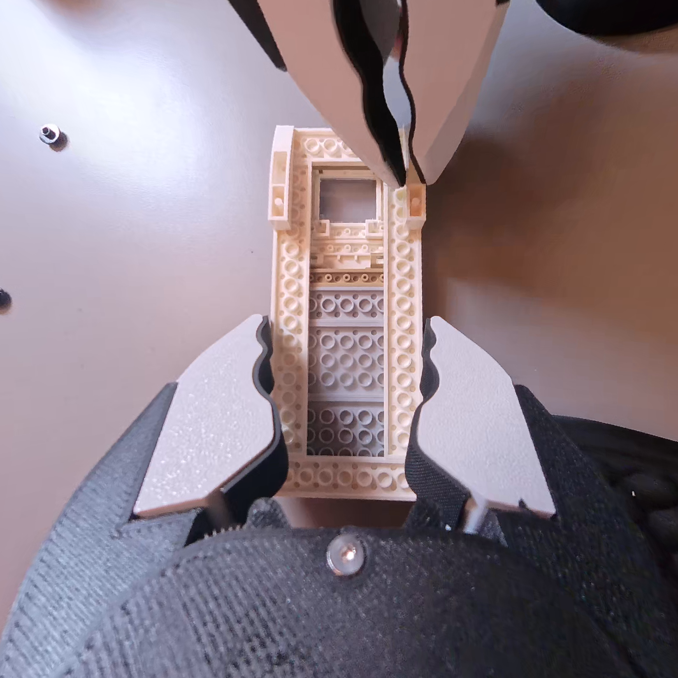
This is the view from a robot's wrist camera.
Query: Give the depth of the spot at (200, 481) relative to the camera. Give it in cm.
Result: about 6.5 cm
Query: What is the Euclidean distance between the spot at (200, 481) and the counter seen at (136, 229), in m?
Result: about 0.149 m
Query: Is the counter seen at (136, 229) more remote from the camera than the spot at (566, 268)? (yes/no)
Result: yes
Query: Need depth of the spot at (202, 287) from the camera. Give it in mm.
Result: about 157 mm
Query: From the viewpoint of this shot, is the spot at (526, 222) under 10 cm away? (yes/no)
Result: no
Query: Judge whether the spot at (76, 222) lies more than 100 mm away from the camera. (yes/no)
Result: yes
